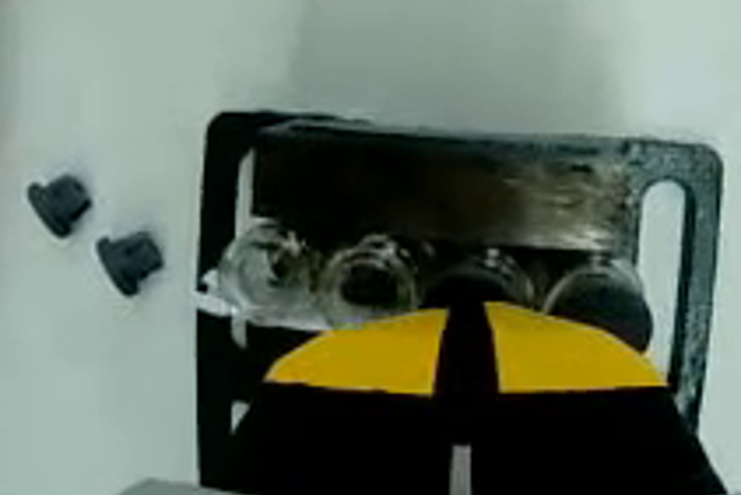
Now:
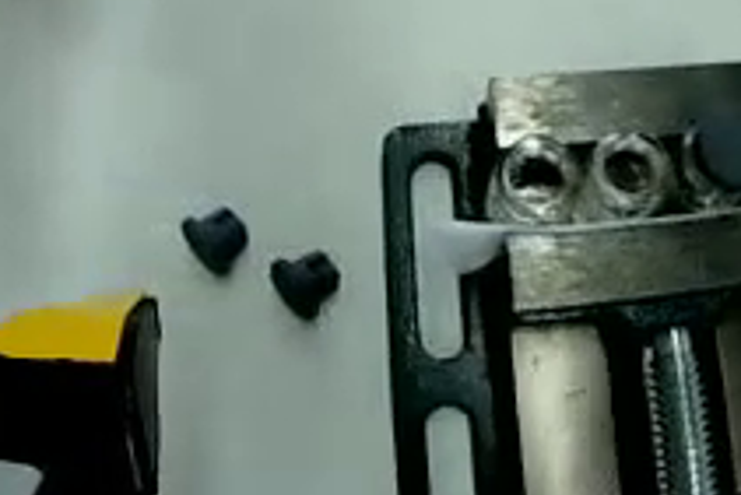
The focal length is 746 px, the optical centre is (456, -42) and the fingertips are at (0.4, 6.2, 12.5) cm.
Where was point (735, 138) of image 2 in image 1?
[504, 281]
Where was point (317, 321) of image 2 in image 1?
[136, 299]
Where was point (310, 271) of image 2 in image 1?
[126, 255]
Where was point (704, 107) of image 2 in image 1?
[509, 203]
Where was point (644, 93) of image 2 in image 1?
[438, 175]
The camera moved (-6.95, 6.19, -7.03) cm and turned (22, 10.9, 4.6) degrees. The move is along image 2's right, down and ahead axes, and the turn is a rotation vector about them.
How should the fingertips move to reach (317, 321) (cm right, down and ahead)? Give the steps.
In image 1: (136, 299)
Lens distortion: too large to triangulate
Depth ≈ 18.7 cm
Right of the camera ≈ -3.8 cm
Down from the camera ≈ 10.1 cm
From the fingertips = (right, down, depth) − fingertips = (-3.8, 10.1, 18.7) − (0.4, 6.2, 12.5) = (-4.2, 3.9, 6.2) cm
If I closed now, would that point be between the fingertips? no
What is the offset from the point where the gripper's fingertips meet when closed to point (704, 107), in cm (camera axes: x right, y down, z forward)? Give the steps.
In image 1: (509, 203)
Lens distortion: large, but it has little effect on this depth
Corrected for the turn = (509, 203) rotated by (-22, -10.9, -4.6) degrees = (398, 589)
Shift in y = 589 − 107 = 482 px
Pixels from centre = 589 − (-42) = 631 px
Depth = (focal length × move down − pixels from centre × move ahead) ÷ shift = (746 × 6.19 − 631 × (-7.03)) ÷ 482 = (4617.74 − (-4435.93)) ÷ 482 = 9053.67 ÷ 482 = 18.8 cm
Right of the camera ≈ 6.6 cm
Down from the camera ≈ 4.0 cm
From the fingertips = (right, down, depth) − fingertips = (6.6, 4.0, 18.8) − (0.4, 6.2, 12.5) = (6.2, -2.2, 6.3) cm
If I closed now, would that point be between the fingertips? no
